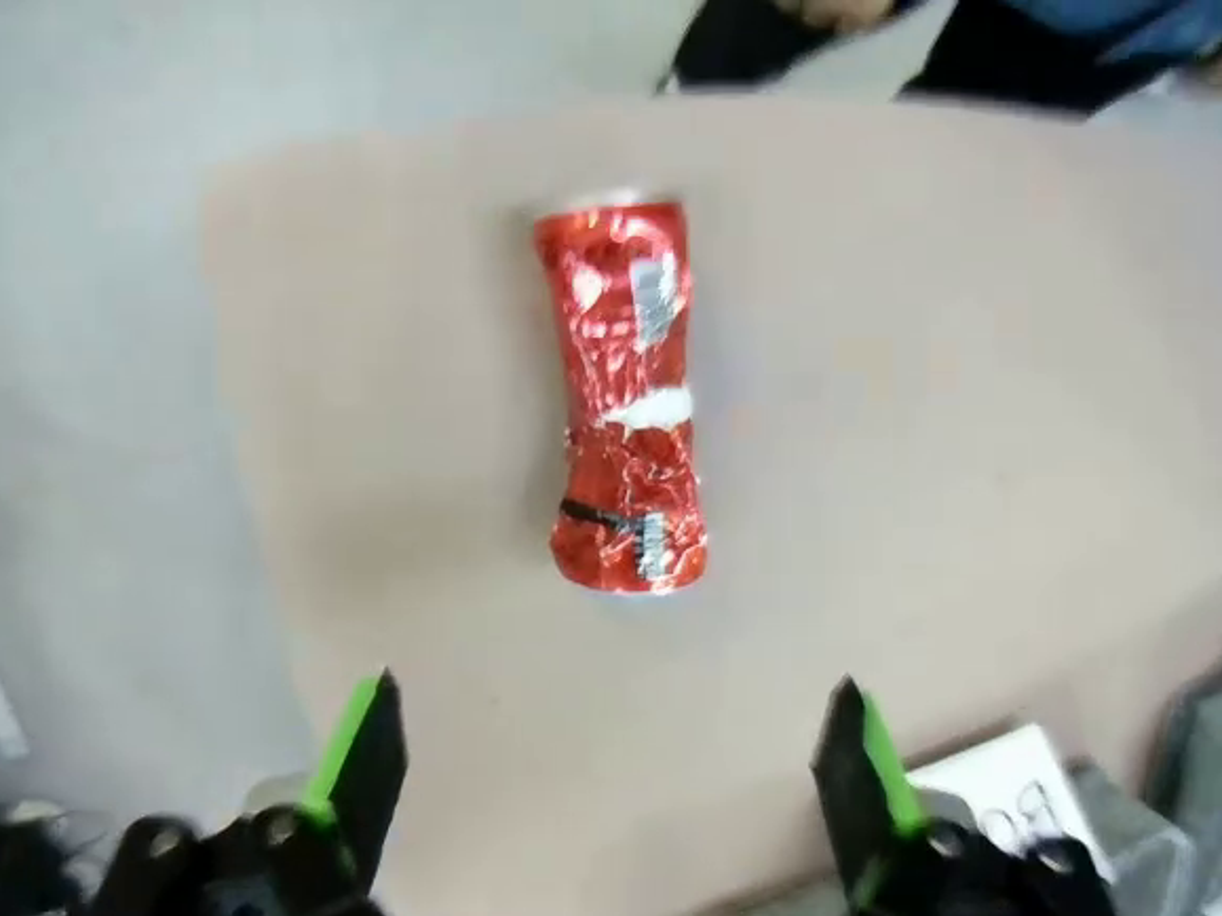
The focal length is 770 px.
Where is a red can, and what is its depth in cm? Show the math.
Position in the image: (627, 537)
Edge pixels: (610, 197), (631, 591)
Size in the image = sqrt((631 - 610)^2 + (591 - 197)^2) = 395 px
Real size: about 12.8 cm
Depth = focal length * real size / size in the image = 770 * 12.8 / 395 = 25.0 cm
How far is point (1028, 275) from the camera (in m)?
0.318
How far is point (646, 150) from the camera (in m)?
0.254
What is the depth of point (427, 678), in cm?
27.7
